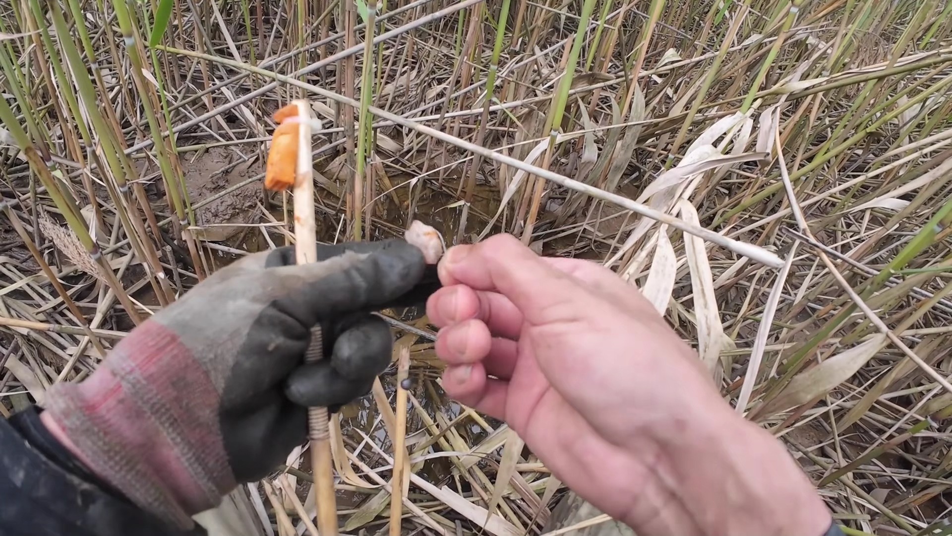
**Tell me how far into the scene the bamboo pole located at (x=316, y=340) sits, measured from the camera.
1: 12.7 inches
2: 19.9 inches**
1

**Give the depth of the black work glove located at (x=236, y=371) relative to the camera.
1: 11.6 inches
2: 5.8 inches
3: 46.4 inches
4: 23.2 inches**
1

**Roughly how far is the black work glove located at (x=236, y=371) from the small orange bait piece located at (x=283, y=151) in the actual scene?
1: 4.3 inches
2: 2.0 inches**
1

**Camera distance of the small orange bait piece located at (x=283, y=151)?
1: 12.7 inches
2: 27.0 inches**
1

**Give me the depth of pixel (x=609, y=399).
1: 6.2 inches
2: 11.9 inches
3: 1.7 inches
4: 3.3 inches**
2

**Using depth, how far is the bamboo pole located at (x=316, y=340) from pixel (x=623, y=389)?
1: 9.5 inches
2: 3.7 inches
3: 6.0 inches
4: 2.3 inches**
3

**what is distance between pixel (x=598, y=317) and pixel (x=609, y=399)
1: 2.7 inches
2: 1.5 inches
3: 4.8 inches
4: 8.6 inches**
2

